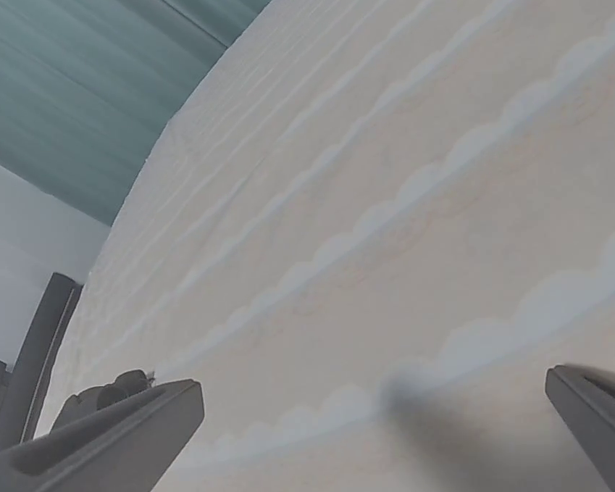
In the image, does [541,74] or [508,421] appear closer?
[508,421]

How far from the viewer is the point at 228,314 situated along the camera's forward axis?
0.246m

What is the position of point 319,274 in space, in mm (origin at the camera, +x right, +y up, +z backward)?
(6, -14, -186)

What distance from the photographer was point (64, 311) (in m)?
2.168

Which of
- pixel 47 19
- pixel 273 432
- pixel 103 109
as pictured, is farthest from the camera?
pixel 103 109

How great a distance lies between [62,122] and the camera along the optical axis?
6.214 ft

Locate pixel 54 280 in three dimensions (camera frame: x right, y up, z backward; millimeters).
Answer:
(-1599, -246, -2194)

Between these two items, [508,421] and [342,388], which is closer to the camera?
[508,421]

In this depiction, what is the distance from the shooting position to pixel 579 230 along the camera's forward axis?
0.304ft

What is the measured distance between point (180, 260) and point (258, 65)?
0.373 meters

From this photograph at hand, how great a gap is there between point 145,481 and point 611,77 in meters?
0.180

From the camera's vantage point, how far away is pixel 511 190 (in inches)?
4.62

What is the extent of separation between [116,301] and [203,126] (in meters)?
0.341

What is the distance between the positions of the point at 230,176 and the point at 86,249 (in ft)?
8.091

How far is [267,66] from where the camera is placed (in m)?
0.516

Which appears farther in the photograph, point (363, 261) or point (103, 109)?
point (103, 109)

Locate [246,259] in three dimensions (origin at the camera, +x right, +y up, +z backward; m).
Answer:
(-0.041, -0.009, -0.259)

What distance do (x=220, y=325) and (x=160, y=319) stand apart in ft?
0.444

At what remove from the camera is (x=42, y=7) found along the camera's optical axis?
1.380 m

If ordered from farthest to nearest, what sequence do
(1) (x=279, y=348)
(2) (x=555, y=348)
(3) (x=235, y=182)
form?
(3) (x=235, y=182) → (1) (x=279, y=348) → (2) (x=555, y=348)

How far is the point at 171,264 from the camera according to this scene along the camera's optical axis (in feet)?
1.329

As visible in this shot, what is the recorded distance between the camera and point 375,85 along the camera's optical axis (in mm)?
226

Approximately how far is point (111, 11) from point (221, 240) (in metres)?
1.737
